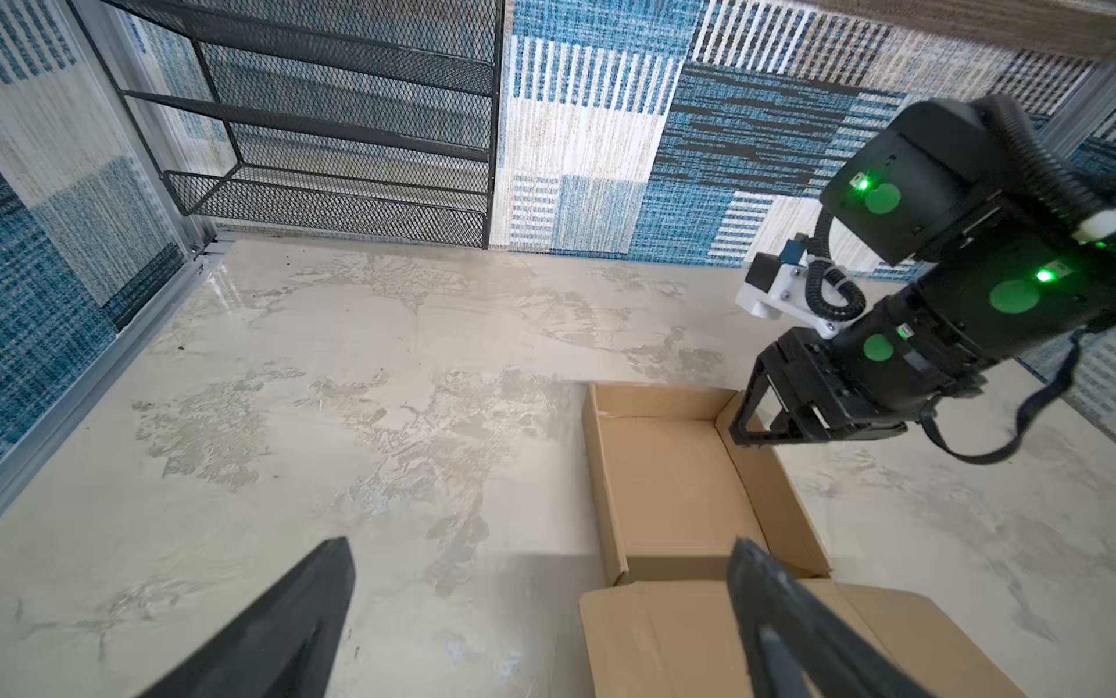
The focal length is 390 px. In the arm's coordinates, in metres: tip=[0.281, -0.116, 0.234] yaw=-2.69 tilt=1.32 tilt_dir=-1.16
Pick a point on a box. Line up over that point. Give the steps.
Box: at (687, 490)
Where the gripper would land: below the picture
Offset right in the picture ~ 0.175 m
Offset up in the picture ~ 0.143 m
Picture right, in the arm's axes = (cos(yaw), sin(yaw)) = (cos(-2.69), sin(-2.69)) = (-0.900, -0.436)
Picture up, in the arm's axes = (-sin(yaw), cos(yaw)) = (0.436, -0.900)
Move = offset right * picture right + offset up * picture up = 0.175 * (-0.900, -0.436) + 0.143 * (0.436, -0.900) = (-0.095, -0.205) m
Target = tip + move = (0.281, -0.116) + (-0.095, -0.205) = (0.186, -0.321) m
Length of the move = sqrt((-0.095)**2 + (-0.205)**2) = 0.226 m
Lined up to begin with (within 0.02 m)? 0.226 >= 0.02, so no
